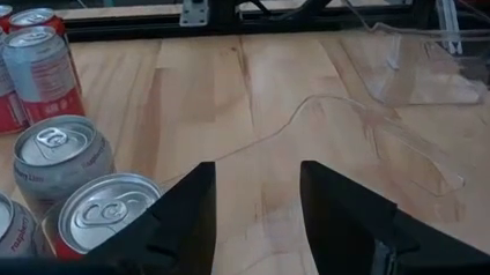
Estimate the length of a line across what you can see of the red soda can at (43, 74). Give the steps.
Actual size: about 6.4 cm
Opposite edges: (13, 83), (71, 67)
Apparent size = sqrt((71 - 13)^2 + (83 - 67)^2) = 60 px
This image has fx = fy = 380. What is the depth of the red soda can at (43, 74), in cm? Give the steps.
Depth = focal length * actual size / apparent size = 380 * 6.4 / 60 = 40.5 cm
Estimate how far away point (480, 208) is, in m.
0.346
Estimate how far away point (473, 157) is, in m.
0.401
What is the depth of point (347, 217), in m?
0.073
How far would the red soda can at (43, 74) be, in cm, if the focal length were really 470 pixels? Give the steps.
Depth = focal length * actual size / apparent size = 470 * 6.4 / 60 = 50.1 cm
